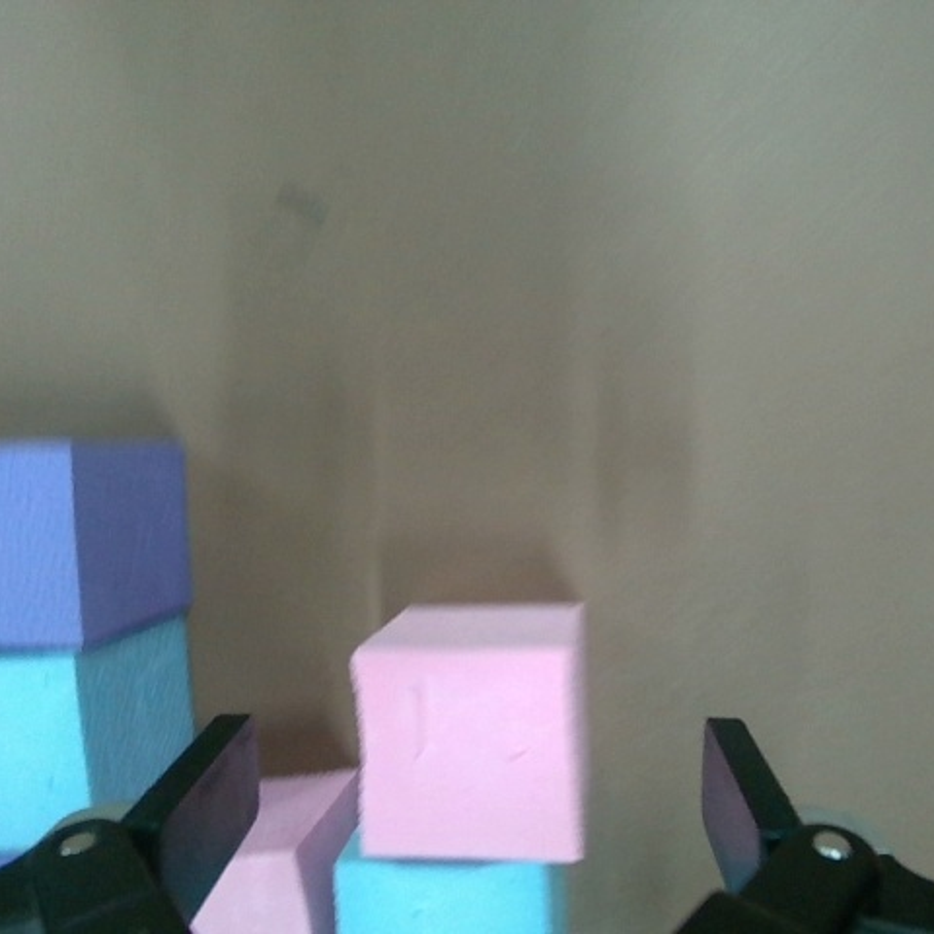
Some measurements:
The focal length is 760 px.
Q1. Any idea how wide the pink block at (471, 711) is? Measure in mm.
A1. 61 millimeters

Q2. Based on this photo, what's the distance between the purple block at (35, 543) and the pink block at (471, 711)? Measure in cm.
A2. 13.4 centimeters

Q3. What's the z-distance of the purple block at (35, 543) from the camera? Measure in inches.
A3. 8.5 inches

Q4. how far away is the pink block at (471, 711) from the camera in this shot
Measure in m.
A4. 0.201 meters

